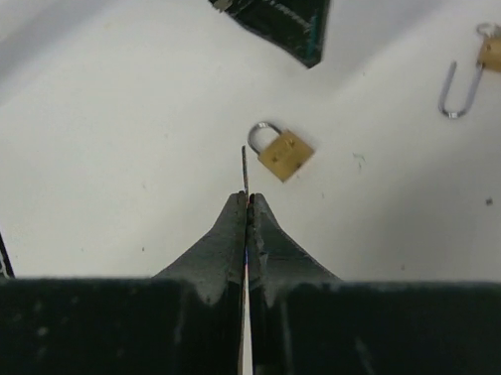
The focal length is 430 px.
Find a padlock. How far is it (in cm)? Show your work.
Pixel: (286, 152)
Edge pixels: (262, 161), (291, 132)
Size in pixels = √((291 − 262)² + (161 − 132)²) = 41 px
Physical size ≈ 3.6 cm
Depth = focal length × physical size / size in pixels = 430 × 3.6 / 41 = 37.8 cm
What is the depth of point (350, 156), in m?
0.35
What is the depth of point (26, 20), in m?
0.55
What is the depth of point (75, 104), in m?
0.46
